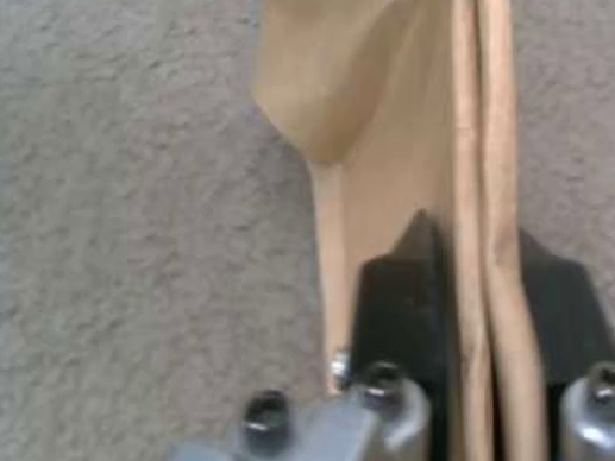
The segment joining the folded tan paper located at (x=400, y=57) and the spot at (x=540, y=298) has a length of 7 cm.
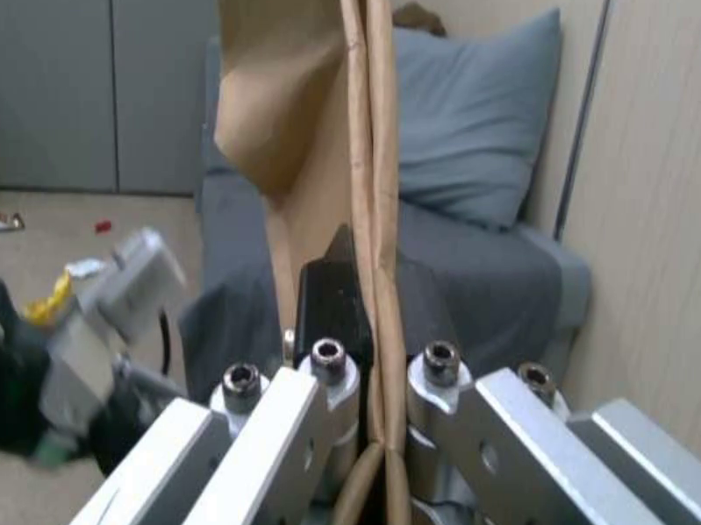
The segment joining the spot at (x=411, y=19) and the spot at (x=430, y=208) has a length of 65 cm.
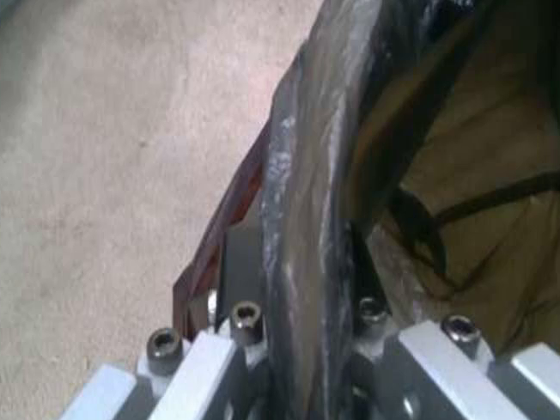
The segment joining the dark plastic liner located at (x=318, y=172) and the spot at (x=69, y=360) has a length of 36 cm.
